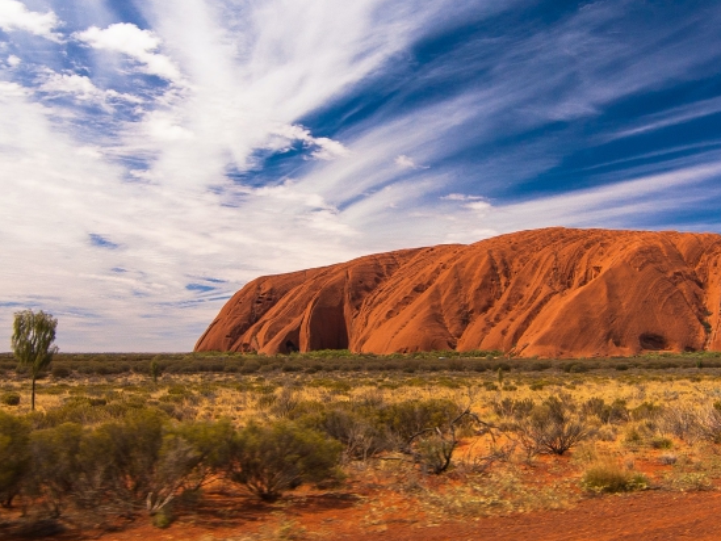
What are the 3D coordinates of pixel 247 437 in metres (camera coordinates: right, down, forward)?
(-1.49, 2.28, 8.60)

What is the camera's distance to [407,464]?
33.7ft

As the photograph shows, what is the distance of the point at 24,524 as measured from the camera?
703 cm

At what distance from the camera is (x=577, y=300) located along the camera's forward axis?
2933 inches

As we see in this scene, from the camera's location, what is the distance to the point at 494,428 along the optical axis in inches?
550

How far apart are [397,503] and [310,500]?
1211 millimetres

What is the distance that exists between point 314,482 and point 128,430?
8.30ft

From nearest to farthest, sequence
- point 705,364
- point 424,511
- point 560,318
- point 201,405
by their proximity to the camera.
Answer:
point 424,511 < point 201,405 < point 705,364 < point 560,318

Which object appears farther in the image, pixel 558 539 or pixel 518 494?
pixel 518 494

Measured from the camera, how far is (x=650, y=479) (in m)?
9.08

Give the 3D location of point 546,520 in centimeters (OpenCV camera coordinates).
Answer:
(219, 294, 699)

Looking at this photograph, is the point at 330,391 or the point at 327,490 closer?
the point at 327,490

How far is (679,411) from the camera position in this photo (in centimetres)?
1371

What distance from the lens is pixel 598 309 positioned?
72.6 m

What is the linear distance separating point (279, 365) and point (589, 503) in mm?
49831

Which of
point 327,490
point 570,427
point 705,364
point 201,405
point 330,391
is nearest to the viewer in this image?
point 327,490

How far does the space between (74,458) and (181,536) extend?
1.75 meters

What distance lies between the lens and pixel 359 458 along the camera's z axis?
1064cm

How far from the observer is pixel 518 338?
77.3 metres

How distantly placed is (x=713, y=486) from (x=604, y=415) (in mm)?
7555

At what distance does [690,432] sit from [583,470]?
14.2 feet

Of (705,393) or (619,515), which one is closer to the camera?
(619,515)

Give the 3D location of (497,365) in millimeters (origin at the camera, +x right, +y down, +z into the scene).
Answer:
(11782, 8239, 52106)
